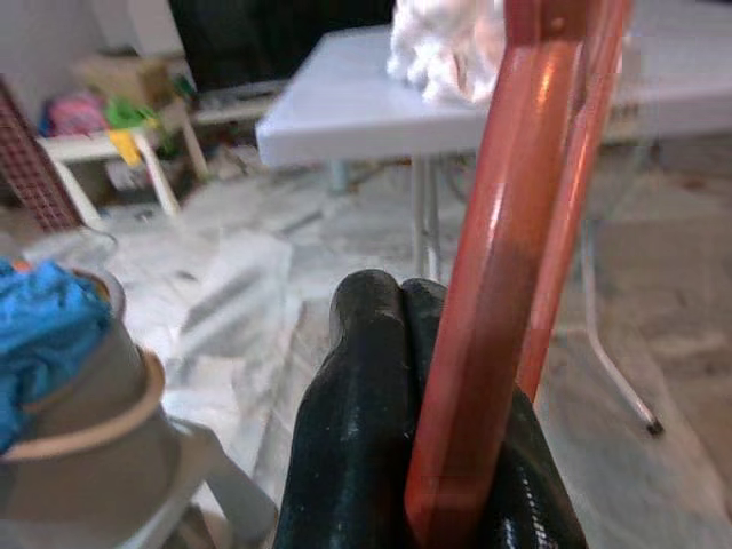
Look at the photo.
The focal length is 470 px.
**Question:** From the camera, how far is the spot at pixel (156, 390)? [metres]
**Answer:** Close to 0.589m.

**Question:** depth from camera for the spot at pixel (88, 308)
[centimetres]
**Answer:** Around 47.5cm.

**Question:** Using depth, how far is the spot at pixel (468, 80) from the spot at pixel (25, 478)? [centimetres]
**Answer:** Approximately 57.6cm.

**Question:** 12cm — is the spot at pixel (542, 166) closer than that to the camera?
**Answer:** yes

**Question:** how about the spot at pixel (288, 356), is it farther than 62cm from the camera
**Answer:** yes

